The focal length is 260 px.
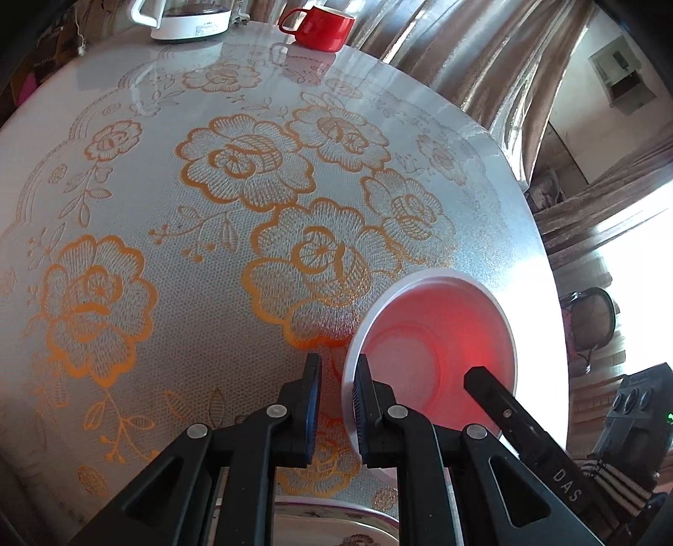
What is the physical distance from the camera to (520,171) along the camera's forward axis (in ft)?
4.361

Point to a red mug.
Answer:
[316,25]

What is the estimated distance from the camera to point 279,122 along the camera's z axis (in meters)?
0.201

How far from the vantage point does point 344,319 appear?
166mm

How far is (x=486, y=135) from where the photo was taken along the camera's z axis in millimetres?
496

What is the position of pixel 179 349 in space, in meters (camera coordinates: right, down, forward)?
(-0.083, 0.030, 0.119)

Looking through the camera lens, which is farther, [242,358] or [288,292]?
[288,292]

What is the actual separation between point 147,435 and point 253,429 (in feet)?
0.297

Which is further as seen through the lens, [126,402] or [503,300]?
[503,300]

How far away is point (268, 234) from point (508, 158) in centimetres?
184.3

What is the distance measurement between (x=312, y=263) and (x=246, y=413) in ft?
0.334

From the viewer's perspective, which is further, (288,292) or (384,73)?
(384,73)

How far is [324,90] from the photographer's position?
251 millimetres

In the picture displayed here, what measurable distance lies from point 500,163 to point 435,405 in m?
0.576

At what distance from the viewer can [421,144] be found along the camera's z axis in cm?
29.4

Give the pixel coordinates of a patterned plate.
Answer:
(336, 516)

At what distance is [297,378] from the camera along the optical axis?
14.2cm

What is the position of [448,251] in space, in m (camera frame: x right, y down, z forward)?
(0.112, -0.041, 0.237)

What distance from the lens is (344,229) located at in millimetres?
189
